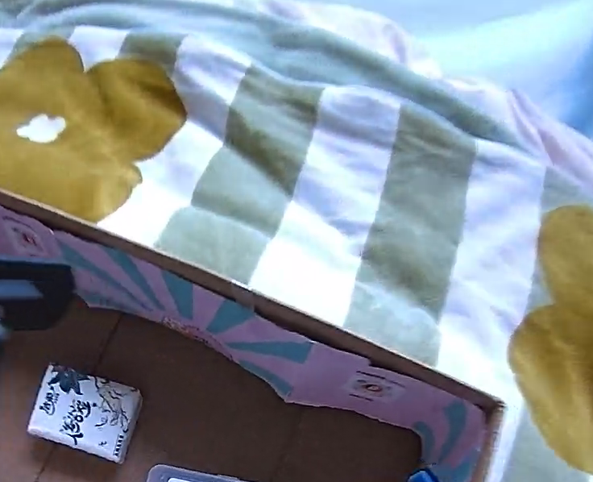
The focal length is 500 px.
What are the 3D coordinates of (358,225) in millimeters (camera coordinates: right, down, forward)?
(47, -12, 374)

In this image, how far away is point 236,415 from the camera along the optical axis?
0.276 meters

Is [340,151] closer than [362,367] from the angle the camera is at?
No

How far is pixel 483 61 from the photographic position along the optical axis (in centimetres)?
67.1

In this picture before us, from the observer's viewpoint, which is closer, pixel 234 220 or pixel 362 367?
pixel 362 367

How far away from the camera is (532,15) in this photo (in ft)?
2.019

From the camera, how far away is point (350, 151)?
405mm

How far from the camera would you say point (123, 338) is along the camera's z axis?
29.0cm

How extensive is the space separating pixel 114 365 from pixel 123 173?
162mm

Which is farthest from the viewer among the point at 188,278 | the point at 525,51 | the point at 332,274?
the point at 525,51

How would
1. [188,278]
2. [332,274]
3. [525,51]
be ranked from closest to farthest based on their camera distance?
[188,278], [332,274], [525,51]

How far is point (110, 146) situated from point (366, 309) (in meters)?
0.244

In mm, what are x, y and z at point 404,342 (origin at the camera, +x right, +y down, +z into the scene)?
(72, 64, 313)

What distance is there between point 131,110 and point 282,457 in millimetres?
311

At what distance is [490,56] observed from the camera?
667 millimetres

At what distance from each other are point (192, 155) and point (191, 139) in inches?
0.70

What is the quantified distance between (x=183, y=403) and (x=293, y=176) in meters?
0.196

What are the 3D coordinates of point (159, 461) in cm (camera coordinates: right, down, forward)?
(-7.5, 12.6, 25.4)

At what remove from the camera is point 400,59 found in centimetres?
46.8

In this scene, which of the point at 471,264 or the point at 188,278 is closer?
the point at 188,278

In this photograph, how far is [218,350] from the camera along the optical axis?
28.0cm

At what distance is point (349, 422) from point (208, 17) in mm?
395

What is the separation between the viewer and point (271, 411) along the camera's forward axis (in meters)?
0.281
